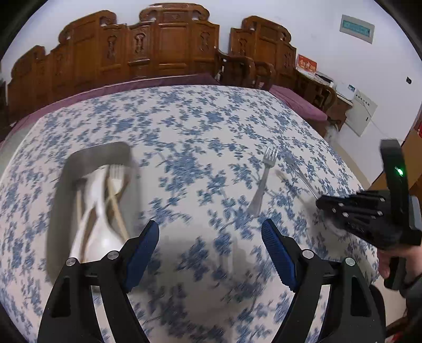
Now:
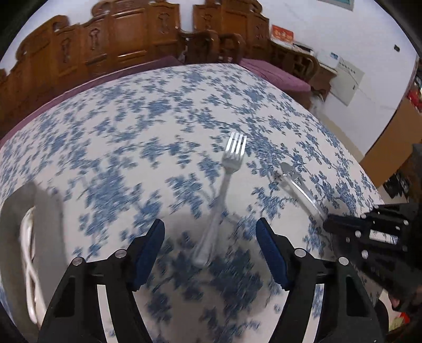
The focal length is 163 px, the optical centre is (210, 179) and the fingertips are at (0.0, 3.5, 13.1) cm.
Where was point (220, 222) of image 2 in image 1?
[263, 194]
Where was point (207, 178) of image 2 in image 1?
[254, 168]
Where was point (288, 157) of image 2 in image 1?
[304, 165]
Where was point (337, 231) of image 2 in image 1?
[326, 207]
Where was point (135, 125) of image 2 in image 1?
[199, 126]
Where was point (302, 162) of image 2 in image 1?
[314, 170]
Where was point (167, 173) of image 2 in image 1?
[229, 161]
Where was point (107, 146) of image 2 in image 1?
[178, 136]
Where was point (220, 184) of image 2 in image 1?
[262, 173]
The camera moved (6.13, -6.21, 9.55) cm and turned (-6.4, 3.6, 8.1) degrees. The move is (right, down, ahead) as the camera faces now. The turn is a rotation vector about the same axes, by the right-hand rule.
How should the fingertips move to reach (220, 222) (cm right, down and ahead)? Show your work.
Match in image 1: (263, 194)
Lens distortion: small
With the camera's turn undone = (263, 194) rotated by (6.4, -3.6, -8.1) degrees = (252, 169)
Shift in y = 169 - 222 = -53 px
Pixels from centre = 169 - 179 = -10 px
Depth = (focal length * move down - pixels from centre * move ahead) / shift = (163 * (-6.21) - (-10) * 9.55) / (-53) = (-1012.23 - (-95.5)) / (-53) = -916.73 / (-53) = 17.3 cm
Right of the camera ≈ 1.0 cm
Down from the camera ≈ 4.7 cm
Offset = (right, down, depth) - fingertips = (1.0, 4.7, 17.3) - (0.0, 3.5, 13.1) = (1.0, 1.2, 4.2) cm
Between the fingers? no
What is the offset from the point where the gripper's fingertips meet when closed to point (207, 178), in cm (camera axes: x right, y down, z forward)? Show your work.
Match in image 1: (254, 168)
Lens distortion: small
With the camera's turn undone = (254, 168) rotated by (6.4, -3.6, -8.1) degrees = (241, 144)
Shift in x = 241 - 207 = 34 px
Pixels from centre = 241 - 210 = 31 px
Depth = (focal length * move right - pixels from centre * move ahead) / shift = (163 * 6.13 - 31 * 9.55) / 34 = (999.19 - 296.05) / 34 = 703.14 / 34 = 20.7 cm
Right of the camera = (x - centre x) * depth / focal length = (207 - 210) * 20.7 / 163 = -0.4 cm
Down from the camera = (y - centre y) * depth / focal length = (178 - 179) * 20.7 / 163 = -0.1 cm
Offset = (right, down, depth) - fingertips = (-0.4, -0.1, 20.7) - (0.0, 3.5, 13.1) = (-0.4, -3.6, 7.6) cm
Between the fingers? no
